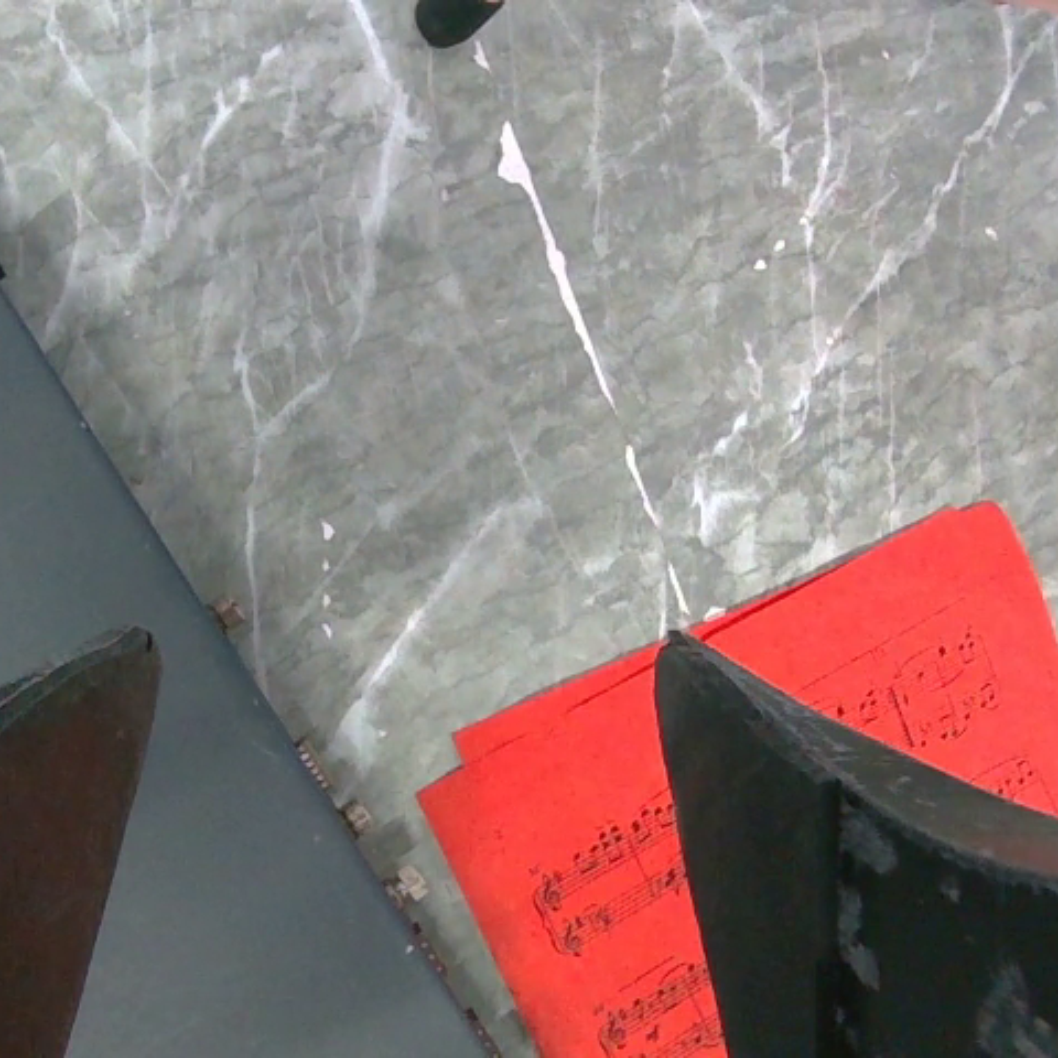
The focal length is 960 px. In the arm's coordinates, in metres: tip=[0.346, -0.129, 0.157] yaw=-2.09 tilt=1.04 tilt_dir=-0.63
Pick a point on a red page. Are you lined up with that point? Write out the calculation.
Red page: at (907, 644)
Going straight down, the gripper lands at: (338, 659)
Gap right in the image: about 0.190 m
Gap up in the image: about 0.006 m
Image right, in the arm's axes = (cos(yaw), sin(yaw)) = (cos(-2.09), sin(-2.09)) = (-0.496, -0.868)
Image up, in the arm's axes = (-sin(yaw), cos(yaw)) = (0.868, -0.496)
Move = gap right * image right + gap up * image up = 0.190 * (-0.496, -0.868) + 0.006 * (0.868, -0.496) = (-0.089, -0.168) m
Goal = tip + move = (0.346, -0.129) + (-0.089, -0.168) = (0.257, -0.297) m
Length of the move = sqrt((-0.089)^2 + (-0.168)^2) = 0.190 m
Lined up (within 0.02 m)? 0.190 >= 0.02, so no
